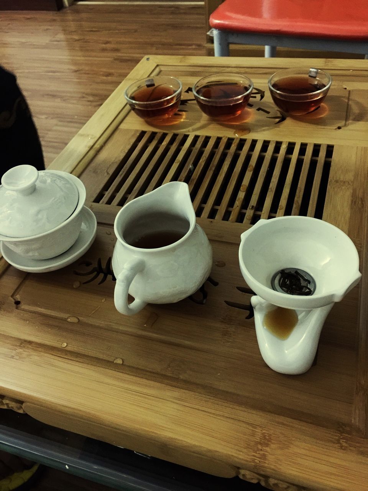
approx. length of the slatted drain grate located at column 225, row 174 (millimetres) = 214
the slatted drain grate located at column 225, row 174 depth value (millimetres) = 657
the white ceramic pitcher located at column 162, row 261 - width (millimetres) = 74
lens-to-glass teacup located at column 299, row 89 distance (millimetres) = 729
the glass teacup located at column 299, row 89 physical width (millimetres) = 66
